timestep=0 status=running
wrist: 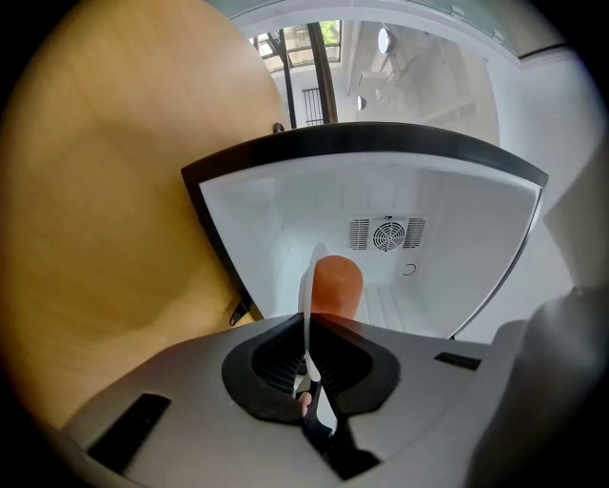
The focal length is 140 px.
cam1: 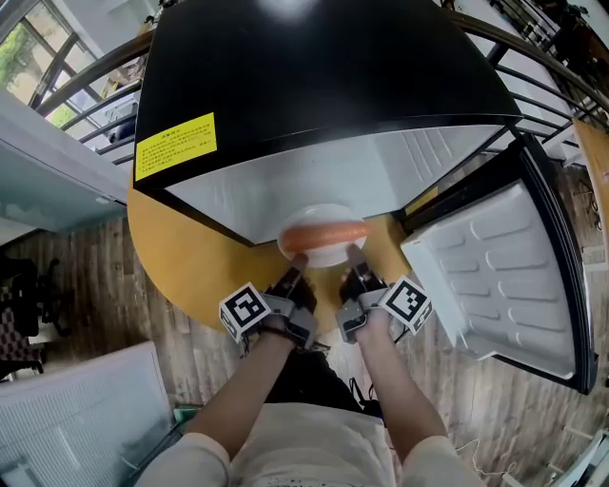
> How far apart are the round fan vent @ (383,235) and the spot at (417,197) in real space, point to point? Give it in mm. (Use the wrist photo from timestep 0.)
124 mm
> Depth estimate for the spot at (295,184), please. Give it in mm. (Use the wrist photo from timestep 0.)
305 mm
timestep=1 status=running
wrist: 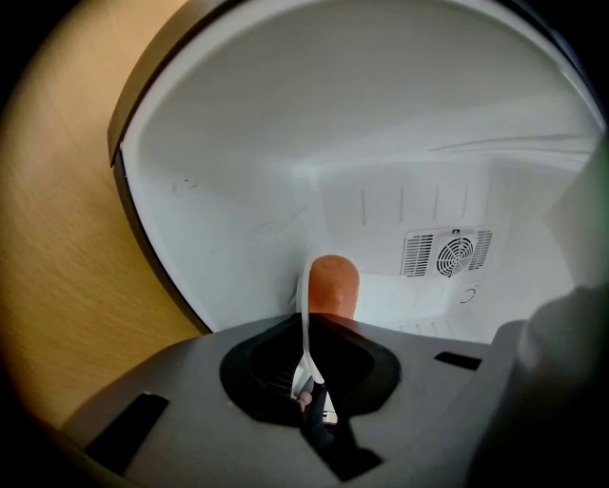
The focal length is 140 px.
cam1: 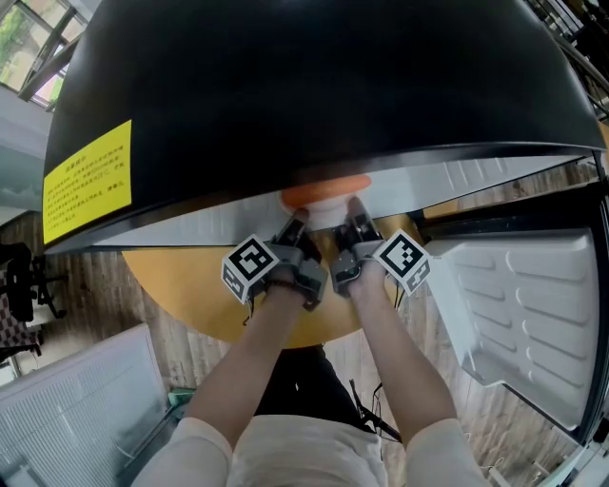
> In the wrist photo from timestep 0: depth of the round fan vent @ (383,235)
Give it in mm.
341 mm
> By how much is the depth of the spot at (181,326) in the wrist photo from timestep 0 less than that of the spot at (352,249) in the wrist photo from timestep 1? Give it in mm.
122 mm
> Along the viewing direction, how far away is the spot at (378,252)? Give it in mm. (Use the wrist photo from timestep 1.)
242 mm
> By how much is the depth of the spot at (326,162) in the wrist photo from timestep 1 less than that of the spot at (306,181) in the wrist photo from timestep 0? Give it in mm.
116 mm
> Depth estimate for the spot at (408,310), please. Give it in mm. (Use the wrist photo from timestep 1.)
279 mm
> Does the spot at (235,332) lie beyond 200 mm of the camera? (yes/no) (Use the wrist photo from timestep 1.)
no
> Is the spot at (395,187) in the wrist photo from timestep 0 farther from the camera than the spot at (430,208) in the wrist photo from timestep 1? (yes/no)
yes
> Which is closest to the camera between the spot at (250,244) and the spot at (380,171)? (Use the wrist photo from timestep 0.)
the spot at (250,244)
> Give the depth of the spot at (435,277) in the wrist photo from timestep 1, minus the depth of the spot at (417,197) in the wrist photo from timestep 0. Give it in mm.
-47 mm
